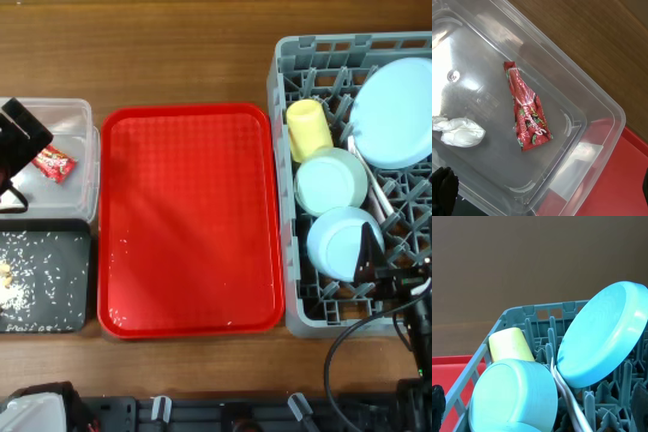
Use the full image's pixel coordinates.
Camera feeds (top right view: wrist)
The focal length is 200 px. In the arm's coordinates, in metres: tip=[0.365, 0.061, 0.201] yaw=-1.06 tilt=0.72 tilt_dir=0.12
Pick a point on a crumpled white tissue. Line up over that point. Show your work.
Crumpled white tissue: pixel (456, 130)
Spot straight below the gripper: (505, 158)
Error right in the image: about -0.067 m
Error up in the image: about 0.036 m
Image right, in the arm's axes = (cos(yaw), sin(yaw)) = (cos(-1.06), sin(-1.06)) = (0.489, -0.872)
Image up, in the arm's axes = (-sin(yaw), cos(yaw)) = (0.872, 0.489)
Move = error right * image right + error up * image up = -0.067 * (0.489, -0.872) + 0.036 * (0.872, 0.489) = (-0.001, 0.076) m
Target = tip + move = (0.365, 0.061) + (-0.001, 0.076) = (0.364, 0.137) m
Length of the move = sqrt((-0.001)^2 + 0.076^2) = 0.076 m
Lined up before moving (within 0.02 m)? 0.076 >= 0.02, so no
